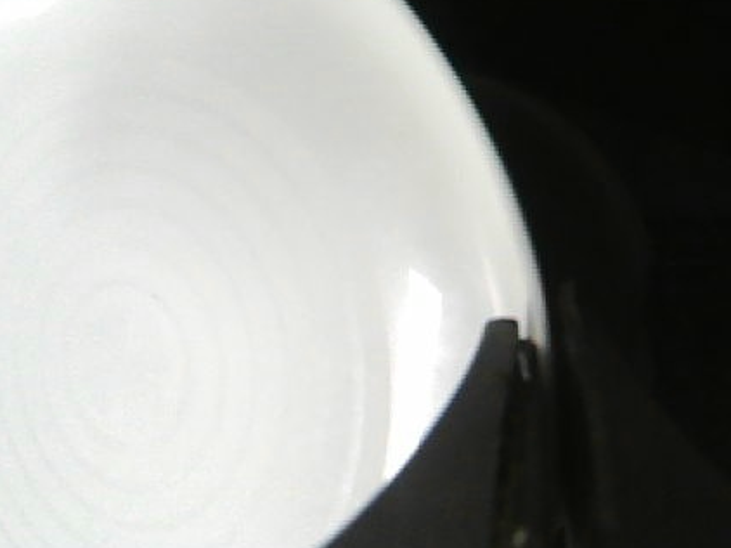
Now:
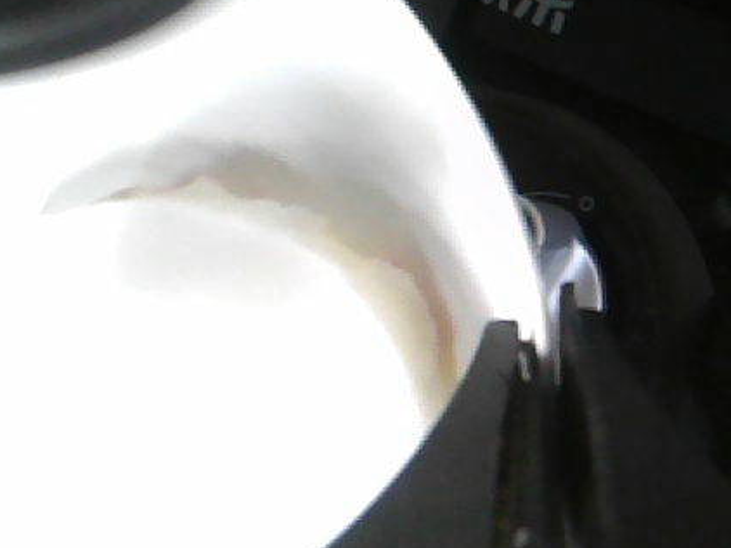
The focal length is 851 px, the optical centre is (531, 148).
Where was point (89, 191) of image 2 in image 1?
out of view
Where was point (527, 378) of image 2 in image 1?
on the gripper
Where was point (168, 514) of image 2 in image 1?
out of view
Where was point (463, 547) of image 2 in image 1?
on the gripper
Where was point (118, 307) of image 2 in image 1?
out of view
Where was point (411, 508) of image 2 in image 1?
on the gripper
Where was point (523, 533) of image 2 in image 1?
on the gripper
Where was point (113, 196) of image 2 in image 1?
out of view
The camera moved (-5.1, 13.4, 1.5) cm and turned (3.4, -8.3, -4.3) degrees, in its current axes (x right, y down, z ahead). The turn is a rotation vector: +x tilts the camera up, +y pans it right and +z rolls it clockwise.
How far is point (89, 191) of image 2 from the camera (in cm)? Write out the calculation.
Match in image 1: out of view, so can't triangulate
Depth by eye ≈ 13.7 cm
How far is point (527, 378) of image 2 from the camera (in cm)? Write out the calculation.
Match in image 1: it moves with the camera, so can't triangulate
Depth by eye ≈ 9.4 cm
